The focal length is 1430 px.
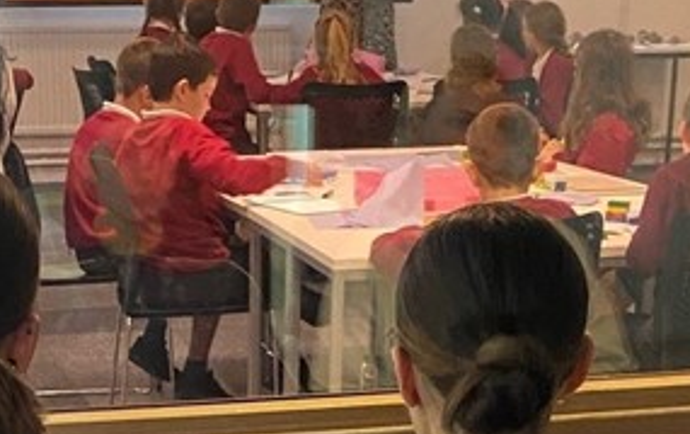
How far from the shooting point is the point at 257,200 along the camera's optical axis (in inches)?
127

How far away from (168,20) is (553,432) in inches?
79.1

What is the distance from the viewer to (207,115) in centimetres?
341

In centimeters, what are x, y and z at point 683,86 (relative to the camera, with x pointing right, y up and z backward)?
(93, 36, -396)

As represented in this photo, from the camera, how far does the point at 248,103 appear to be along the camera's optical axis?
364 centimetres

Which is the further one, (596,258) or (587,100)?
(587,100)

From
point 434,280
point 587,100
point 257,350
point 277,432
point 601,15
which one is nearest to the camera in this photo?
point 434,280

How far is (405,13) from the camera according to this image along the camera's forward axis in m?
4.10

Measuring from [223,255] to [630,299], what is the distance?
35.8 inches

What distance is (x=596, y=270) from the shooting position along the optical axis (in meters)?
2.81

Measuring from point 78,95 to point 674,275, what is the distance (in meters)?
1.55

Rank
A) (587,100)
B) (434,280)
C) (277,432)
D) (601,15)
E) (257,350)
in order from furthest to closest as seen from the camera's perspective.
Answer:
(601,15) → (587,100) → (257,350) → (277,432) → (434,280)

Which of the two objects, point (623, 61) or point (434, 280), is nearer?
point (434, 280)

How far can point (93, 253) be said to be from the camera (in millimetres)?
3143

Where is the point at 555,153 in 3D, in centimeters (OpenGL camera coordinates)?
(50, 15, -341)

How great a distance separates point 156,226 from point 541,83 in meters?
1.17

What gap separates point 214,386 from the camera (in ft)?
8.25

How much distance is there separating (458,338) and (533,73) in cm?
263

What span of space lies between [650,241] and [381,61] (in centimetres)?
113

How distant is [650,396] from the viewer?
234 centimetres

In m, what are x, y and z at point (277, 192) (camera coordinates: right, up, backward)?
(-0.16, 0.05, -3.28)

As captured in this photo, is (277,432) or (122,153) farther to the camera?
(122,153)

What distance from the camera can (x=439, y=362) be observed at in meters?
1.29
